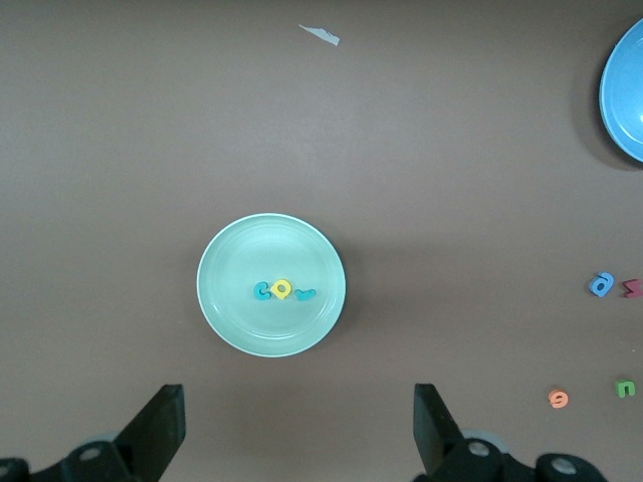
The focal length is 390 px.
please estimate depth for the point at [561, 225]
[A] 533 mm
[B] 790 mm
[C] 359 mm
[A] 533 mm
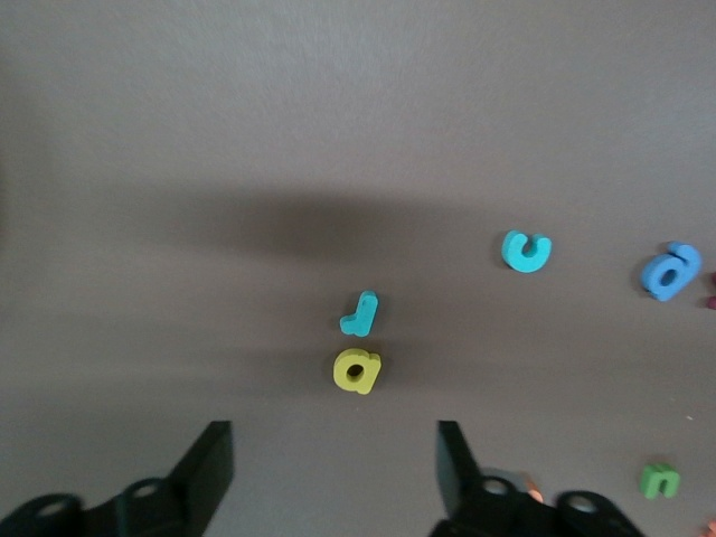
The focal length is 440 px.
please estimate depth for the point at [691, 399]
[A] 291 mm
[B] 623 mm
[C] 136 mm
[A] 291 mm
